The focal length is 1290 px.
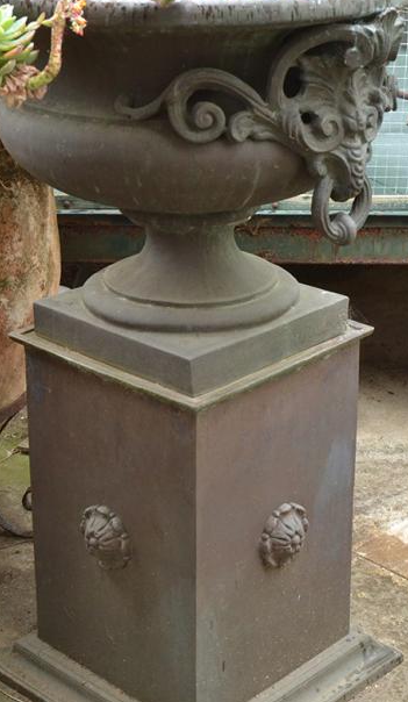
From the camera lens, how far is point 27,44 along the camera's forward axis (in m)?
2.02

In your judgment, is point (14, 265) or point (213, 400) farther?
point (14, 265)

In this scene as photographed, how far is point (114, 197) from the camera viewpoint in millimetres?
2271

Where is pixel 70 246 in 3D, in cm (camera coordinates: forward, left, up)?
(381, 39, 31)

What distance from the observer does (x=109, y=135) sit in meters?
2.17

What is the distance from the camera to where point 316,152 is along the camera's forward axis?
87.1 inches

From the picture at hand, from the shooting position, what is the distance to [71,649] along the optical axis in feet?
8.96

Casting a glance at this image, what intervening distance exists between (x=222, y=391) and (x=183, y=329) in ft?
0.46

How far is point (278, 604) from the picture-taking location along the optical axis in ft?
8.54

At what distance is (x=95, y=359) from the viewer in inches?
96.4

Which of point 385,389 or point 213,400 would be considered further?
point 385,389

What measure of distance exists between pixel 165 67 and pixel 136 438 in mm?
695

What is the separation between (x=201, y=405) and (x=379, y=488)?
1404 mm

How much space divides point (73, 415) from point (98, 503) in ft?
0.60

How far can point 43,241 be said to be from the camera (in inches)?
117

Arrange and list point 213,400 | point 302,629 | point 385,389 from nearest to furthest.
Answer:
point 213,400 < point 302,629 < point 385,389

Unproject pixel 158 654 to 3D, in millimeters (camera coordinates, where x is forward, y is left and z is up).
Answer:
(2530, 89, -597)

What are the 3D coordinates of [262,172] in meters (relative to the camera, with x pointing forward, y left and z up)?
(2.21, -0.10, 0.30)

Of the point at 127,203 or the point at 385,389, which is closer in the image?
the point at 127,203

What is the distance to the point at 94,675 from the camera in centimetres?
269

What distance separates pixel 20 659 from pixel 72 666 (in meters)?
0.14

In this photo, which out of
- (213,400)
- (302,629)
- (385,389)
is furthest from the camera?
(385,389)

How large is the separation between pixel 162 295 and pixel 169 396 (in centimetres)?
22
